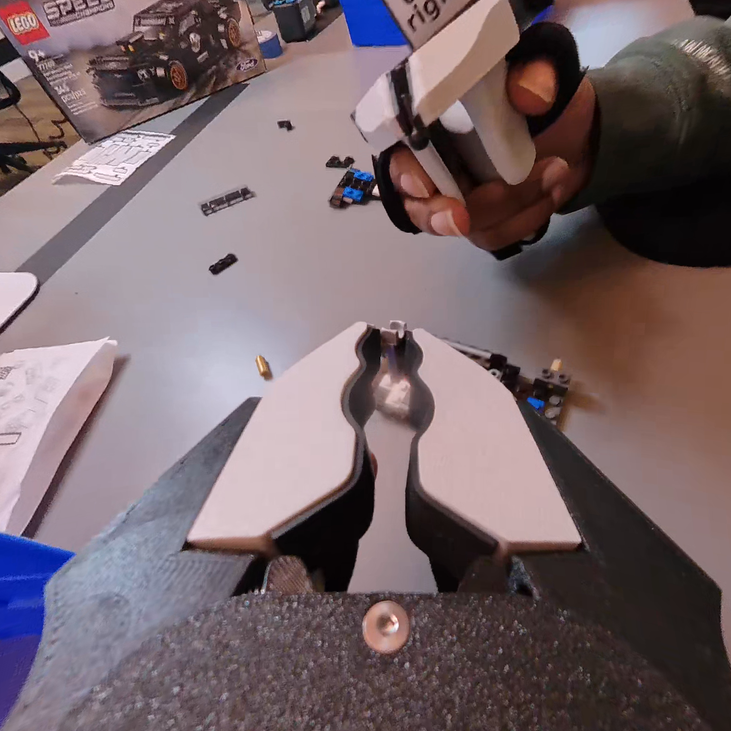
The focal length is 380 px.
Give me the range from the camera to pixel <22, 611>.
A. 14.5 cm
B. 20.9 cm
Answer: A
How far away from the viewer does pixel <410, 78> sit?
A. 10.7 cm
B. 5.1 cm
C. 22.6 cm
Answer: A
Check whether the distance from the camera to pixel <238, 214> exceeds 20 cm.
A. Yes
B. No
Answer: A
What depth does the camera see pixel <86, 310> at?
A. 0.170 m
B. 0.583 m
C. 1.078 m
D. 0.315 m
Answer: D
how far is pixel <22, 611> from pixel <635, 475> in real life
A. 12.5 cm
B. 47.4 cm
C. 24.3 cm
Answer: C
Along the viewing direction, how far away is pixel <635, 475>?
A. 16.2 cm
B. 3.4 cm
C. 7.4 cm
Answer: A
